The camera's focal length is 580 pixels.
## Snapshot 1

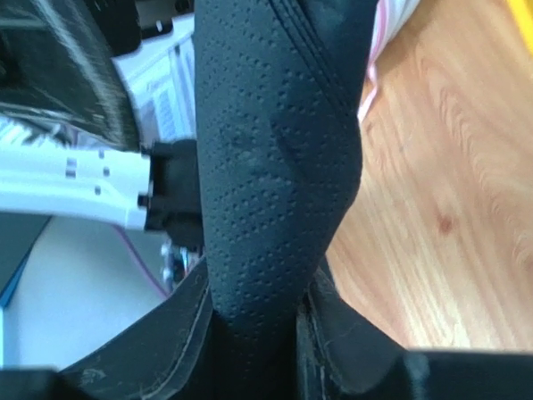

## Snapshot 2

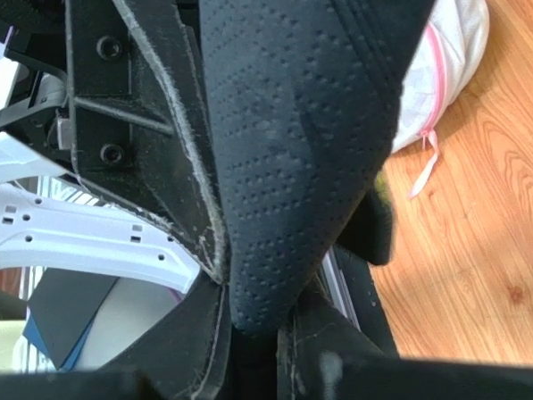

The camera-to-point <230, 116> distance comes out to eight centimetres.
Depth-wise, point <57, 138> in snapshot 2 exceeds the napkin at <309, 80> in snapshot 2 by twenty-three centimetres.
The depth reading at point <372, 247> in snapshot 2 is thirteen centimetres.
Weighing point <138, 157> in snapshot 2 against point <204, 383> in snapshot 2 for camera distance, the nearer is point <204, 383> in snapshot 2.
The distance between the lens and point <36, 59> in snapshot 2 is twenty-six centimetres.
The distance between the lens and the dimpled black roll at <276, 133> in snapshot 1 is nine centimetres.
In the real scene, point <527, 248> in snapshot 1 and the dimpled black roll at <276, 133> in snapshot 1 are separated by forty-two centimetres, point to point.
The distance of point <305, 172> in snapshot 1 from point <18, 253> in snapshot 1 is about eighty-four centimetres.
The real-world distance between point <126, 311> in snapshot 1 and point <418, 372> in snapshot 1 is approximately sixty-eight centimetres.
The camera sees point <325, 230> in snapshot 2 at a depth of nine centimetres.
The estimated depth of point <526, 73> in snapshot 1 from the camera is fifty-one centimetres.
